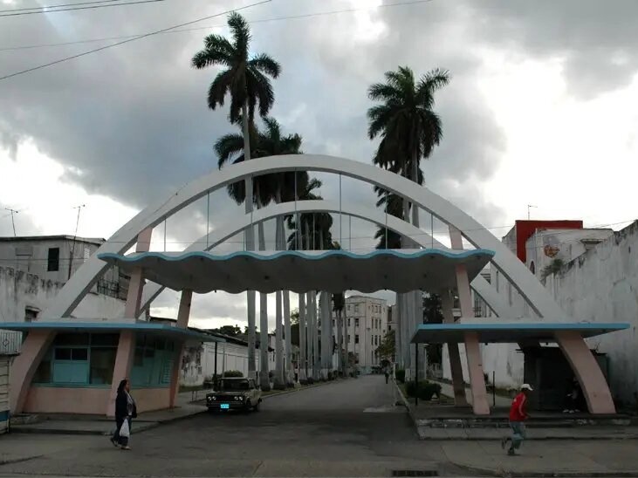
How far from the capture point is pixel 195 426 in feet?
78.3

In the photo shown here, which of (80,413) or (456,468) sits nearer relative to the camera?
(456,468)

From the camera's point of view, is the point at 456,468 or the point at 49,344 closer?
the point at 456,468

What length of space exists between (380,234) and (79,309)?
107ft

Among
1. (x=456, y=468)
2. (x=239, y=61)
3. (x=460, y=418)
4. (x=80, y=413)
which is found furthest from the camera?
(x=239, y=61)

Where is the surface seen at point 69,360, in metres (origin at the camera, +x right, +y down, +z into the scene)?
(-8.60, 4.19, 25.62)

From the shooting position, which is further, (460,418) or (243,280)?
(243,280)

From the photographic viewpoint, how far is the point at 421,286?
2735cm

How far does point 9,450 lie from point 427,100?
36316 mm

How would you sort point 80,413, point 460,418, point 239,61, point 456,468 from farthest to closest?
point 239,61
point 80,413
point 460,418
point 456,468

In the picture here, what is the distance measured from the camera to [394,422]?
25.4 metres

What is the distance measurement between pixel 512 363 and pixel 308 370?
122 ft

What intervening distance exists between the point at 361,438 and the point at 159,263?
8660 millimetres

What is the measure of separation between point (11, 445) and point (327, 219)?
62.5 meters

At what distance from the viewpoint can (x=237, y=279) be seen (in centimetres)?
2653

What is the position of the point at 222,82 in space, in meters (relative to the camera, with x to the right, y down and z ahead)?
(-5.73, -9.35, 44.57)

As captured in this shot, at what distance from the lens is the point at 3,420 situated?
2048 centimetres

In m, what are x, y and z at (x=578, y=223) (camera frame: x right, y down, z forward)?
(16.99, -1.00, 49.36)

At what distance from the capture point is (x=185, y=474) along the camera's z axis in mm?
14147

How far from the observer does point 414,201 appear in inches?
991

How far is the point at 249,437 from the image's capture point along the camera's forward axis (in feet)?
67.8

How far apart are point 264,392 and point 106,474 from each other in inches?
1312

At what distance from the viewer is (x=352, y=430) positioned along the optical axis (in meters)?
22.6
